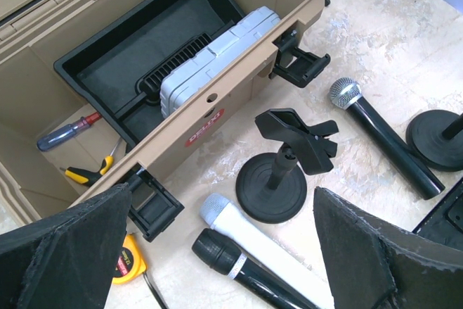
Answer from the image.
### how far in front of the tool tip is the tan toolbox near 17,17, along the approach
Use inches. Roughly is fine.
I'd say 11 in.

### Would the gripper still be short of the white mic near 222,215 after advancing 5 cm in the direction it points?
yes

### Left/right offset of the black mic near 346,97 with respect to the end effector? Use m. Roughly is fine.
Probably 0.18 m to the right.

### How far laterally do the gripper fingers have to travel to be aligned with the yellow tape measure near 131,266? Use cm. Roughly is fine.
It's 14 cm to the left.

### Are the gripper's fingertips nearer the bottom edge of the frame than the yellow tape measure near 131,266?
No.

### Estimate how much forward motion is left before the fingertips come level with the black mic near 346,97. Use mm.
About 297 mm, forward only.

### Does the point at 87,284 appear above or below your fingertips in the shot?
The point at 87,284 appears below the fingertips in the shot.

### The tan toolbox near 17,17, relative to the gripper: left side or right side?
Pretty sure it's left.

